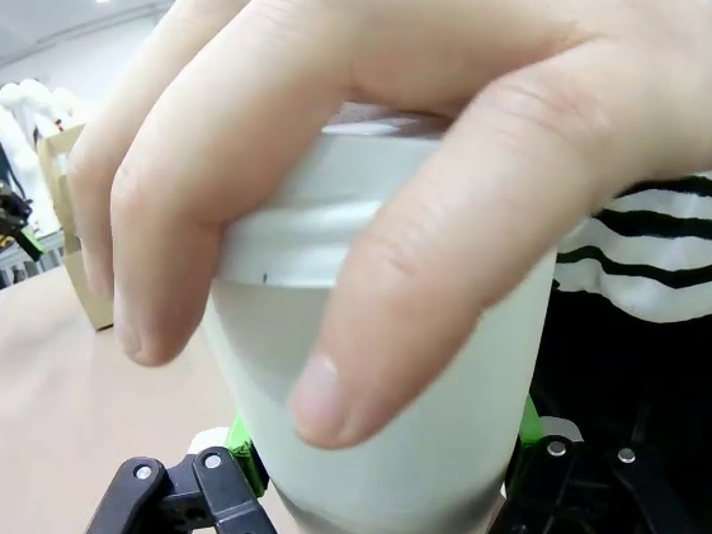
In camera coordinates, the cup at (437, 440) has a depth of eight centimetres.
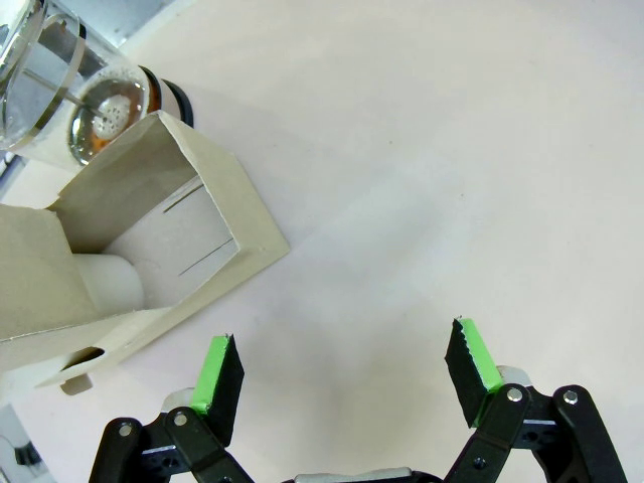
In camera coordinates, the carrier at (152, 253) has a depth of twenty-six centimetres.
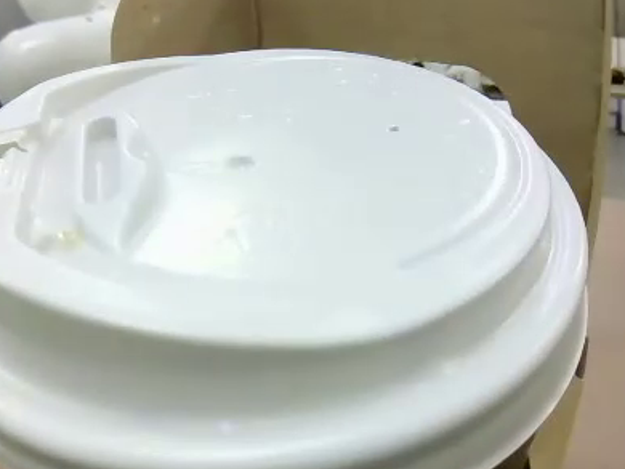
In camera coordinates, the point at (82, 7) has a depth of sixty centimetres.
